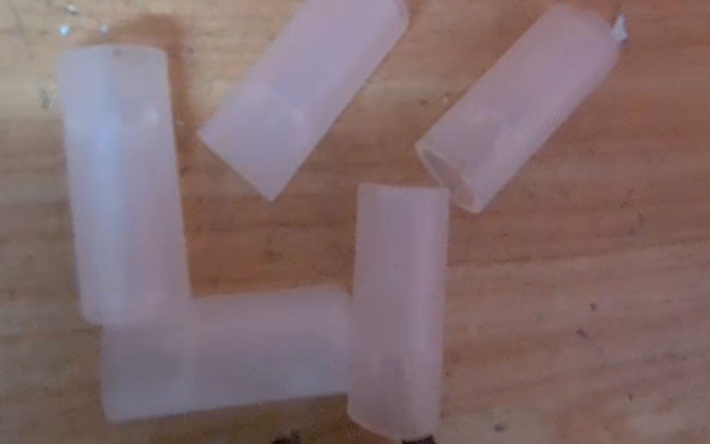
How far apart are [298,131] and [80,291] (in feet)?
0.134

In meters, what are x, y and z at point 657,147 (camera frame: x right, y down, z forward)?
(0.060, -0.015, 0.116)

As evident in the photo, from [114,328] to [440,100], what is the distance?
0.064 metres

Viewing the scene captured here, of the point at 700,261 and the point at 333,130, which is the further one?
the point at 700,261

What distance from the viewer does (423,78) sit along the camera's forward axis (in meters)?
0.103

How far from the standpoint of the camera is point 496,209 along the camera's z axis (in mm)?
109

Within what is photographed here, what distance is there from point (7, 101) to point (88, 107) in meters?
0.014

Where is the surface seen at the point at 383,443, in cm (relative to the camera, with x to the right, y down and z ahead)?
(0.5, 3.5, 10.9)

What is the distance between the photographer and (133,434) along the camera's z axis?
0.099 m

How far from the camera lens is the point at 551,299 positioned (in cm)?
11.4

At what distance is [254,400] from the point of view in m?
0.101

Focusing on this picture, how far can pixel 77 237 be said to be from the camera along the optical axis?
92 mm

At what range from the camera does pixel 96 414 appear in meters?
0.097

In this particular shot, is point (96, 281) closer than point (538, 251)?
Yes

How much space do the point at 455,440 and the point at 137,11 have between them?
0.291 ft

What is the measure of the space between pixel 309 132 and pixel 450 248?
0.033 metres

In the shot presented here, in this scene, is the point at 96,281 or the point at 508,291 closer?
the point at 96,281

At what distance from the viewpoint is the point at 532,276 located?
0.112 metres

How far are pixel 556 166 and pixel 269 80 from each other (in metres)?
0.056

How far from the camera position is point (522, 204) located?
0.110 metres

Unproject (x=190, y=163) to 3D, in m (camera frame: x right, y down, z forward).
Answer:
(-0.027, -0.009, 0.096)
